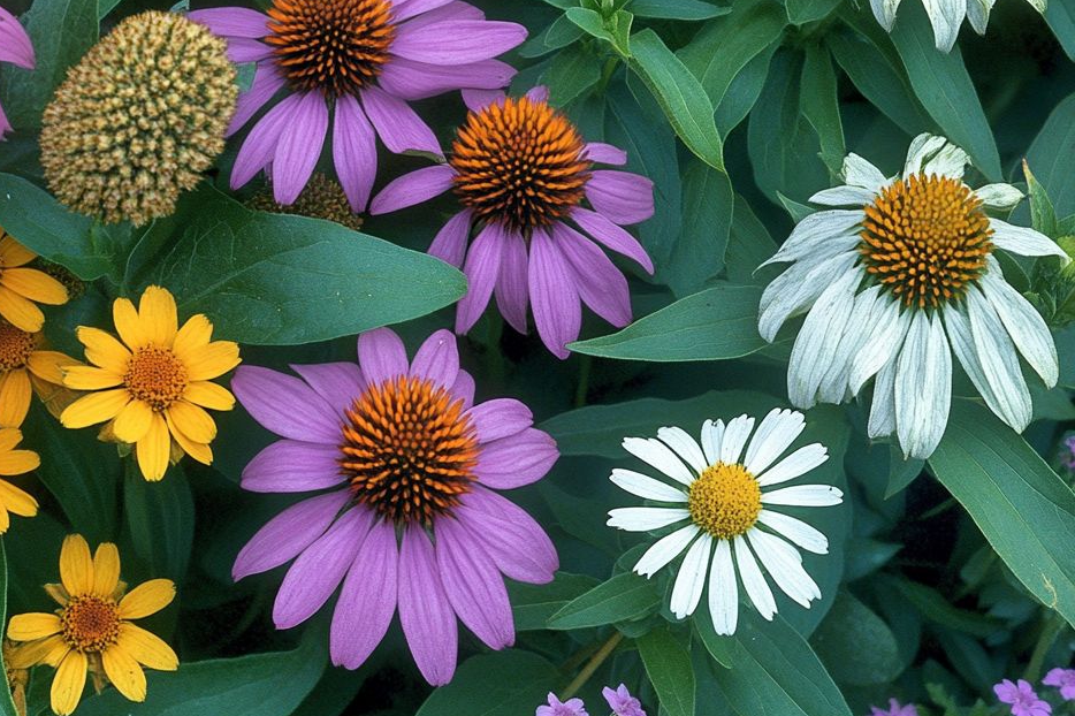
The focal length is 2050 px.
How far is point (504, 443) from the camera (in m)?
0.526
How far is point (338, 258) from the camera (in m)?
0.504
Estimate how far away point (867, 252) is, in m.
0.509
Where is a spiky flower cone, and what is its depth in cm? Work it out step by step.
Position in the image: (138, 120)
Endpoints: (73, 208), (206, 29)
Apparent size = √((206 - 73)² + (208 - 29)²) = 223 px
True size ≈ 5.0 cm
Distance from the camera = focal length · true size / apparent size = 2050 · 5.0 / 223 = 46.0 cm
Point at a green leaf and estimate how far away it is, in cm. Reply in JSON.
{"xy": [286, 274], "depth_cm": 50.8}
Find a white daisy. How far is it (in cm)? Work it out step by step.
Position in the image: (910, 296)
Endpoints: (851, 154), (939, 441)
Apparent size = √((939 - 851)² + (441 - 154)²) = 300 px
True size ≈ 7.4 cm
Distance from the camera = focal length · true size / apparent size = 2050 · 7.4 / 300 = 50.6 cm
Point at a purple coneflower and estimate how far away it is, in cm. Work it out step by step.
Position in the image: (395, 499)
Endpoints: (323, 365), (492, 646)
Apparent size = √((492 - 323)² + (646 - 365)²) = 328 px
True size ≈ 8.2 cm
Distance from the camera = focal length · true size / apparent size = 2050 · 8.2 / 328 = 51.2 cm
